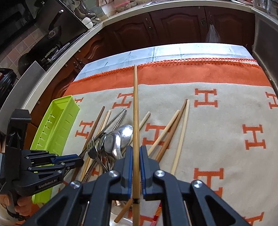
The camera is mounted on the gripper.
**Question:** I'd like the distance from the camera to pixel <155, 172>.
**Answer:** It's roughly 7.8 centimetres from the lens.

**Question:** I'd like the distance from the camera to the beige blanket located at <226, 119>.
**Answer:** It's roughly 17.0 centimetres from the lens.

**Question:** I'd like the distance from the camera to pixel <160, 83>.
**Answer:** It's roughly 26.6 centimetres from the lens.

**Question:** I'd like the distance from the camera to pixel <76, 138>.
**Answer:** It's roughly 26.1 centimetres from the lens.

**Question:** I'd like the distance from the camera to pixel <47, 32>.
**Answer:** It's roughly 46.0 centimetres from the lens.

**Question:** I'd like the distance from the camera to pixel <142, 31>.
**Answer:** It's roughly 73.3 centimetres from the lens.

